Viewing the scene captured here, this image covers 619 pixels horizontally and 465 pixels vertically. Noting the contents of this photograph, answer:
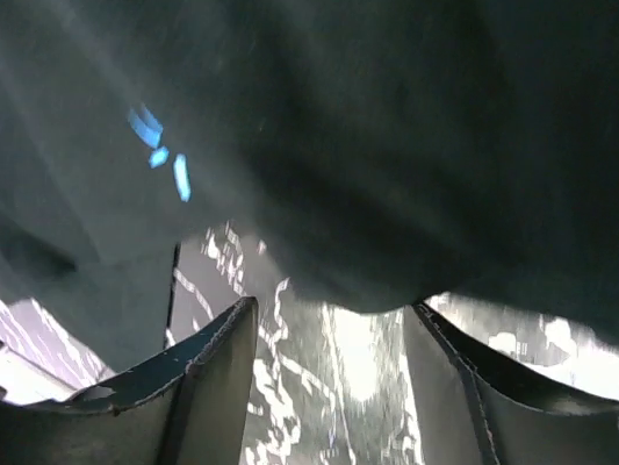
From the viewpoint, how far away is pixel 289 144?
0.408 feet

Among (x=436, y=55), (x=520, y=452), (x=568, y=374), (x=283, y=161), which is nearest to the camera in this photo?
(x=520, y=452)

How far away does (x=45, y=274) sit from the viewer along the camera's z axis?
36.7 centimetres

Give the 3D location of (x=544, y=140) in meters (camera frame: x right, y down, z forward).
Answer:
(0.057, -0.022, 0.107)

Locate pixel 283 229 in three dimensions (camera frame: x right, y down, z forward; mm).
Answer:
(-8, -1, 151)

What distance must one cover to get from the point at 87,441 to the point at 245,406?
86 mm

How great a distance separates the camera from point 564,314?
135mm

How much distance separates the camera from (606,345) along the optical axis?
0.439ft

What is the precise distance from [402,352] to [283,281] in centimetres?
6.3

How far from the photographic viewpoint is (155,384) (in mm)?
82

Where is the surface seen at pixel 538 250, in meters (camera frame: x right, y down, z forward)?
(0.064, 0.005, 0.123)

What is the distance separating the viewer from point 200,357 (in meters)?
0.096

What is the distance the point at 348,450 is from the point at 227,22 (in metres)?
0.237

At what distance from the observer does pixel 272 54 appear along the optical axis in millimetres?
110

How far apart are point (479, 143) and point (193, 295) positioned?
200mm

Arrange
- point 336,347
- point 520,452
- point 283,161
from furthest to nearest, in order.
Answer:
point 336,347 > point 283,161 > point 520,452

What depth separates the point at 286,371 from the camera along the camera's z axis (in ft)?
0.831

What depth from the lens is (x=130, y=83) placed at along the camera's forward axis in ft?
0.398

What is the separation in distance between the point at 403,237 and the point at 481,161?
1.39 inches

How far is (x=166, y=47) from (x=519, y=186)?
9.5 centimetres

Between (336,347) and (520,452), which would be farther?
(336,347)

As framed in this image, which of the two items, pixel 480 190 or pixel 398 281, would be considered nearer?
pixel 480 190

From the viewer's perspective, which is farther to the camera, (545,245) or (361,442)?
(361,442)
